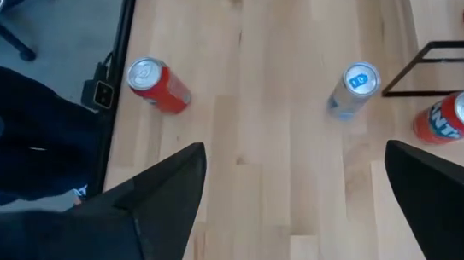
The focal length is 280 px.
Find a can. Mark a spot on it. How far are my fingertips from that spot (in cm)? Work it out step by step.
Where the fingertips would meet: at (297, 158), depth ≈ 10.9 cm
Can: at (460, 117), depth ≈ 38.0 cm
Forward = object depth - fingertip depth = 38.0 - 10.9 = 27.1 cm
Right of the fingertips ≈ 25.1 cm
Down from the fingertips ≈ -1.1 cm
Distance = sqrt(forward^2 + right^2 + down^2) = sqrt(27.1^2 + 25.1^2 + (-1.1)^2) = 37.0 cm
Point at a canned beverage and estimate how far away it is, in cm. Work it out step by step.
Position in the image: (154, 83)
Edges: (148, 101), (169, 70)
Apparent span = sqrt((169 - 148)^2 + (101 - 70)^2) = 37 px
Real span ≈ 5.8 cm
Depth = focal length * real span / apparent span = 280 * 5.8 / 37 = 43.9 cm
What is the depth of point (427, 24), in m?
0.390
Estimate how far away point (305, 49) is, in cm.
55.0
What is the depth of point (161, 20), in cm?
58.2
